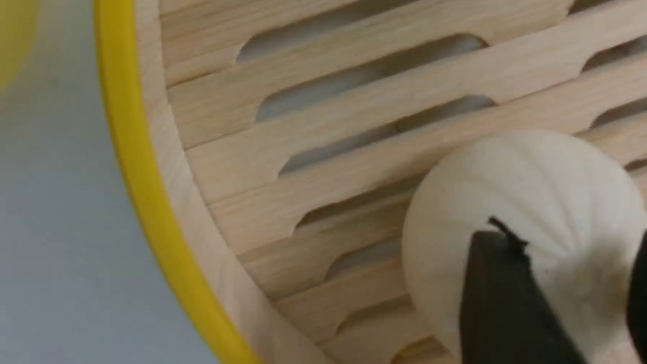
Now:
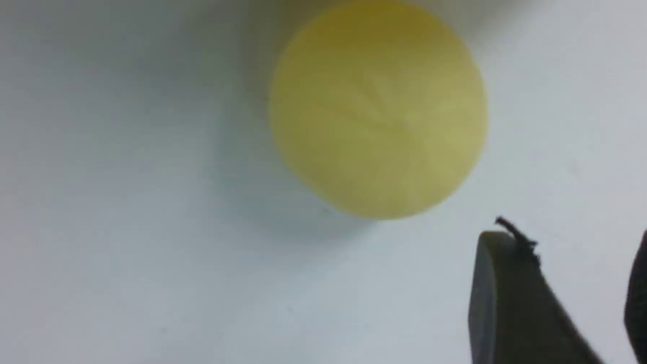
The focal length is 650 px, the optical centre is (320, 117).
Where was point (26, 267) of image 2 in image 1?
out of view
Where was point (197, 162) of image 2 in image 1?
out of view
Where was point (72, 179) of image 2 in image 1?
out of view
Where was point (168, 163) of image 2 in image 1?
out of view
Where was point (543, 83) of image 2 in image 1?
out of view
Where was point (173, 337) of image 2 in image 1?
out of view
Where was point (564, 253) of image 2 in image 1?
out of view
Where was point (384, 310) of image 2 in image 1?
out of view
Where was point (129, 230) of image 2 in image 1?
out of view
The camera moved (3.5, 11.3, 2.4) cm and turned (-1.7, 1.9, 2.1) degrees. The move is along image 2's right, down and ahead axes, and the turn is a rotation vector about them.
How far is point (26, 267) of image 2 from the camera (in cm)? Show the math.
In image 1: out of view, so can't triangulate
Depth ≈ 18.1 cm
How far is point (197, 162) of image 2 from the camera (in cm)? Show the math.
In image 1: out of view, so can't triangulate
Depth ≈ 18.1 cm
